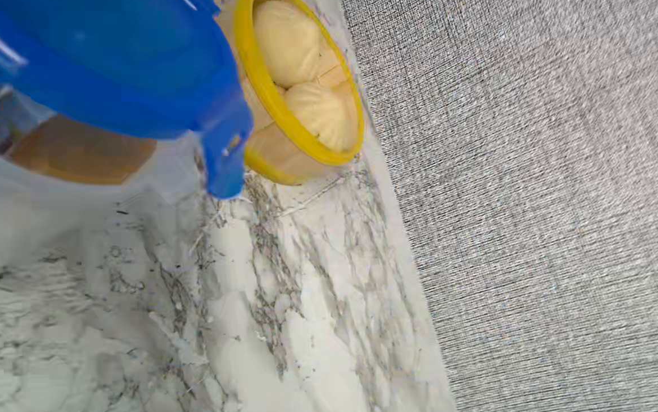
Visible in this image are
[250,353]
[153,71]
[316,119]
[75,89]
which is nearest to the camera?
[75,89]

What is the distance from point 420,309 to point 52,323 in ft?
1.418

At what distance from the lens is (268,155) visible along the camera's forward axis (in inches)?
13.83

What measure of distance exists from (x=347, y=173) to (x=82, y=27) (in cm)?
40.2

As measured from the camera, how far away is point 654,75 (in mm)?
447

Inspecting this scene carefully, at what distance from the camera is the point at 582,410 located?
1.468ft

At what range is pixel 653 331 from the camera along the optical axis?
1.373 ft

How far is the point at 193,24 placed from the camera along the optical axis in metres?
0.136

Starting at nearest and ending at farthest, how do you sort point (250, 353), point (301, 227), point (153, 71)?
point (153, 71), point (250, 353), point (301, 227)

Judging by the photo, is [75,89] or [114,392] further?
[114,392]

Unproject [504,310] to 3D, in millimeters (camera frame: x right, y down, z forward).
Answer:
(262, 145, 523)

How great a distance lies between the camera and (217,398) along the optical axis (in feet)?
0.864

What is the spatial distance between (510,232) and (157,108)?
53.0 cm

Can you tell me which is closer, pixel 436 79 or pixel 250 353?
pixel 250 353

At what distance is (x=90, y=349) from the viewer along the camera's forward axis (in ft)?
0.728

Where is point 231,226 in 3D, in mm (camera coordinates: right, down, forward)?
(-74, 17, 325)

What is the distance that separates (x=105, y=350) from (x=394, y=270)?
357 mm

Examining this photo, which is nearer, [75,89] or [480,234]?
[75,89]

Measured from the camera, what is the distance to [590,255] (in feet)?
1.544

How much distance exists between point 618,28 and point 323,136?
1.484ft

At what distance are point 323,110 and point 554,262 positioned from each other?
0.385m

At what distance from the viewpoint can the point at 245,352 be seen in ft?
0.957

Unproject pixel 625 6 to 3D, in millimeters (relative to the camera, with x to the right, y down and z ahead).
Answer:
(409, -257, 475)
